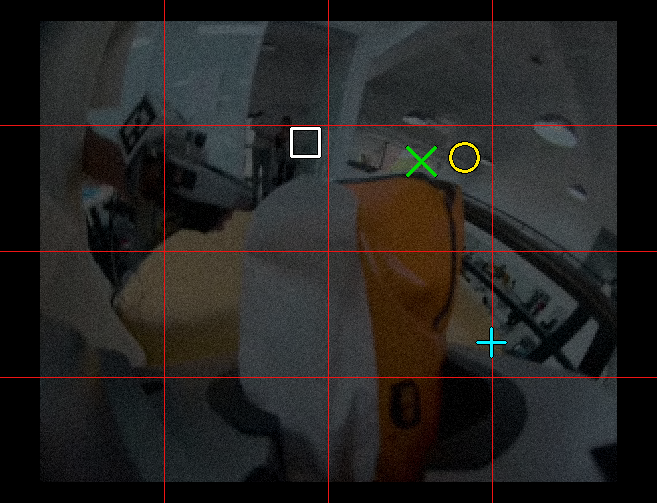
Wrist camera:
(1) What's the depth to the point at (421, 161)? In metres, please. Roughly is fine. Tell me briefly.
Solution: Around 4.5 metres.
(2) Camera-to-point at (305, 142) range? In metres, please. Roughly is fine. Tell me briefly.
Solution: I'd say 2.4 metres.
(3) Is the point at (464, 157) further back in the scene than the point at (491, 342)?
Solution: yes
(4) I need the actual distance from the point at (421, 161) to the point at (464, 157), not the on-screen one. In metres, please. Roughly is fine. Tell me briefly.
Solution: Somewhere around 1.3 metres.
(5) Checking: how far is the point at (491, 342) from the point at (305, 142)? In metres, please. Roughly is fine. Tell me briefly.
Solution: About 2.9 metres, straight-line.
